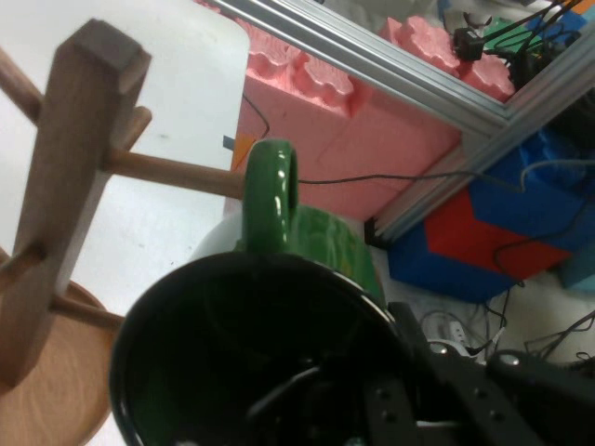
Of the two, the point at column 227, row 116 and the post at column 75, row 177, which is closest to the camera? the post at column 75, row 177
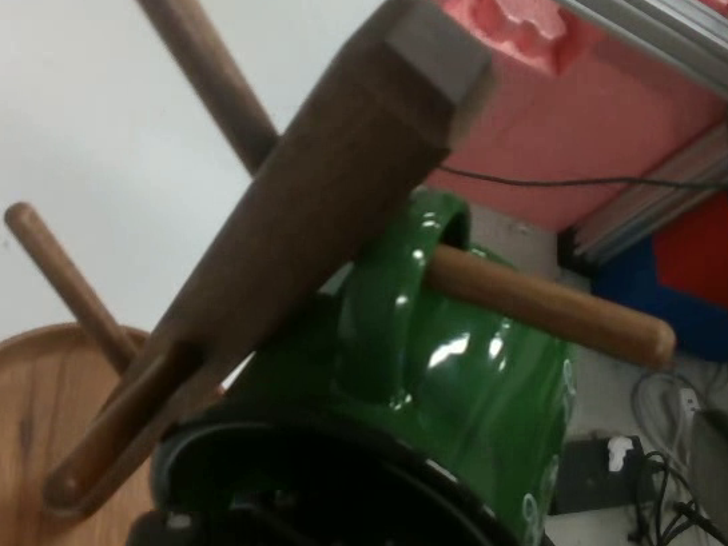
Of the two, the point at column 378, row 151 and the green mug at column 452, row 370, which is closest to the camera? the point at column 378, row 151
